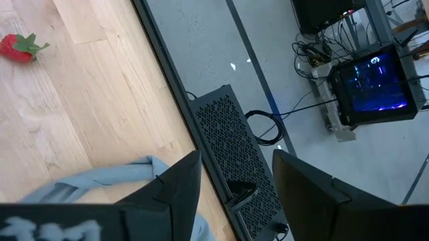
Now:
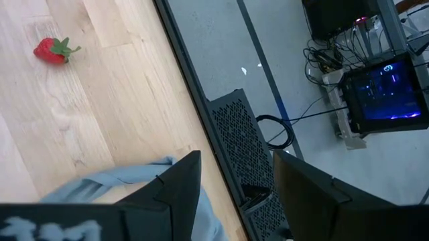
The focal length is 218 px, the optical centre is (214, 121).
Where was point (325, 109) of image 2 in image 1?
[315, 102]
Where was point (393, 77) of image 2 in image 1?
[379, 69]
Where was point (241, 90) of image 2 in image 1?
[228, 85]
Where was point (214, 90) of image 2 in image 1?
[202, 86]
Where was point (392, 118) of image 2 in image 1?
[380, 109]
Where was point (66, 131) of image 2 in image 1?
[37, 133]
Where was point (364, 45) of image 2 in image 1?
[352, 38]
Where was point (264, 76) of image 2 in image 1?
[254, 71]
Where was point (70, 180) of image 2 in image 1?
[43, 184]
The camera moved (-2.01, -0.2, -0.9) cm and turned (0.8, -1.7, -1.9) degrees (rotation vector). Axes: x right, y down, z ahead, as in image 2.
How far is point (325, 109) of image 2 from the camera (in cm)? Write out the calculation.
Same point in image 1: (315, 102)
Lens distortion: small
With the camera's turn undone = (315, 102) rotated by (-0.8, 1.7, 1.9) degrees = (323, 108)
Parallax in x = 323 - 325 = -2 px, too small to triangulate
Estimated depth ≈ 208.0 cm
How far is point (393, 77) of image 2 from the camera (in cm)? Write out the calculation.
Same point in image 1: (379, 69)
Lens distortion: small
With the camera's turn undone = (379, 69) rotated by (-0.8, 1.7, 1.9) degrees = (391, 77)
Parallax in x = 391 - 393 = -2 px, too small to triangulate
Estimated depth ≈ 169.2 cm
